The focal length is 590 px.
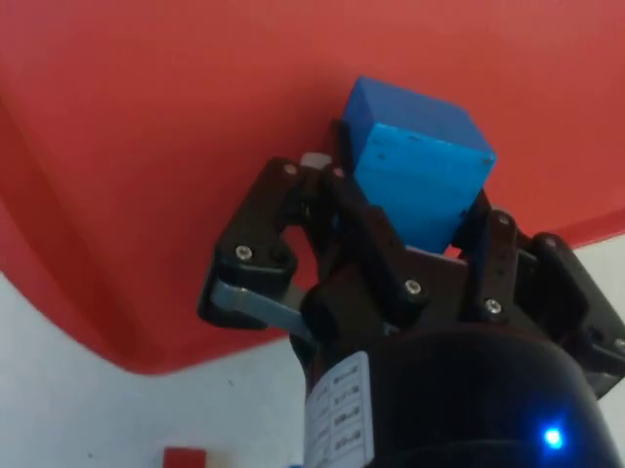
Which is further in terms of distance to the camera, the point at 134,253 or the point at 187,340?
the point at 187,340

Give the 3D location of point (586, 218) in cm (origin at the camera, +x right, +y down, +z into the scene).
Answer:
(16.2, -1.5, 35.8)

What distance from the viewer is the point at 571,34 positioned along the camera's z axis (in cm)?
29.9

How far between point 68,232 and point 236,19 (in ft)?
0.470

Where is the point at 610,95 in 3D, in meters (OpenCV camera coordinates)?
(0.157, -0.080, 0.318)

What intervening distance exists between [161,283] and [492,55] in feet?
0.720

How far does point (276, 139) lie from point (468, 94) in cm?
10.2

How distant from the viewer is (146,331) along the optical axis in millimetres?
365

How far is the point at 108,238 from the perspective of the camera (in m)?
0.330

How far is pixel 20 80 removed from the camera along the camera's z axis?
282 mm

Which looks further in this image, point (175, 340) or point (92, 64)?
point (175, 340)

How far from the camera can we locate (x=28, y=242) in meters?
0.300

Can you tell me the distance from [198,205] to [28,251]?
0.087 metres

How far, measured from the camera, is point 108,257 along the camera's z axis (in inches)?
13.22

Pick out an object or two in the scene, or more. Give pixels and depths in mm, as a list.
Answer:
- blue block (418, 175): 211 mm

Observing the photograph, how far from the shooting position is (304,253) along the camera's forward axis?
0.345 metres

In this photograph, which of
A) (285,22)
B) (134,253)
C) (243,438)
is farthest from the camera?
(243,438)

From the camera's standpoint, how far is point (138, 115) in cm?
29.6
